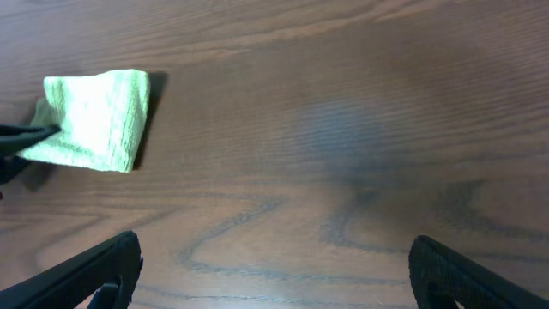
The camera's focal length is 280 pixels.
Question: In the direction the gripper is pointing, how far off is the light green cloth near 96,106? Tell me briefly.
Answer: 23.0cm in the pointing direction.

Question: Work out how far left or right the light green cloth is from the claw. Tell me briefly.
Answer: 19.8cm left.

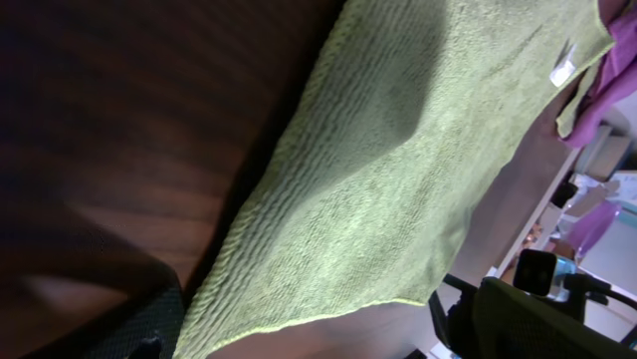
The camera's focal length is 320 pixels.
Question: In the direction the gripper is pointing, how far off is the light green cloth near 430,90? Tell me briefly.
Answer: 7.5cm in the pointing direction.

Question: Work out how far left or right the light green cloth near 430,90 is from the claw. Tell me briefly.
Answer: 4.9cm right.

